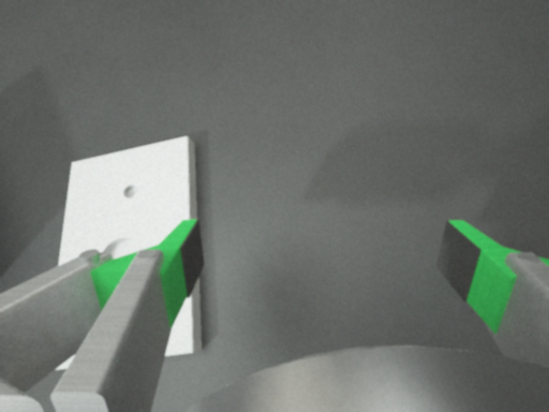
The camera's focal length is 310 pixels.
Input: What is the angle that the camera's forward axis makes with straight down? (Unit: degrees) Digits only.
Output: 23
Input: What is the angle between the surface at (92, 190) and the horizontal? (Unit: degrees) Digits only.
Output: 0
